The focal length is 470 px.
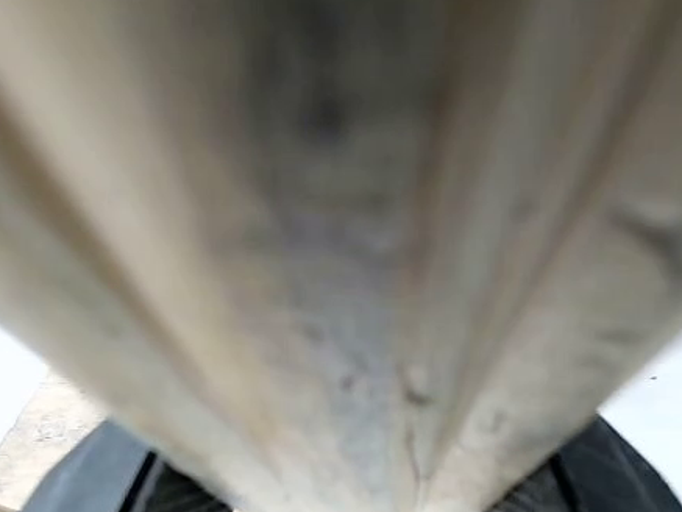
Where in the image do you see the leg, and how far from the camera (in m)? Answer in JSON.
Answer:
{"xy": [341, 227], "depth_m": 0.039}

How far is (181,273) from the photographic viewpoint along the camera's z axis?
4.3cm

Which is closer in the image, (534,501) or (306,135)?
(306,135)

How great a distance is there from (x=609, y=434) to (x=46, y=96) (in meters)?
0.07

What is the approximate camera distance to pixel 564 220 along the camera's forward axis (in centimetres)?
3.8

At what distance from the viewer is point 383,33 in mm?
32

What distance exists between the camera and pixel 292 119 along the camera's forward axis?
0.04 metres

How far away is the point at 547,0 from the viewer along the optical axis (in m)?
0.03

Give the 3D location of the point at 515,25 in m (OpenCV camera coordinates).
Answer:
(0.011, -0.015, 0.032)

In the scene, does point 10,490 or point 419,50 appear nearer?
point 419,50

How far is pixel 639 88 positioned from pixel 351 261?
0.02 meters

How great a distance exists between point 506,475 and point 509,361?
0.082ft

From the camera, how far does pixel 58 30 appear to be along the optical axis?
1.37 inches

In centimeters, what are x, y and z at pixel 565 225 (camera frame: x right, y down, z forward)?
(1.8, -0.2, 3.8)

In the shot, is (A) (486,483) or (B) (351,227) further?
(A) (486,483)

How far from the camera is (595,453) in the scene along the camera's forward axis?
57mm

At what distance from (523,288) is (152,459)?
51 mm

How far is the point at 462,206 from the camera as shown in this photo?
37 mm
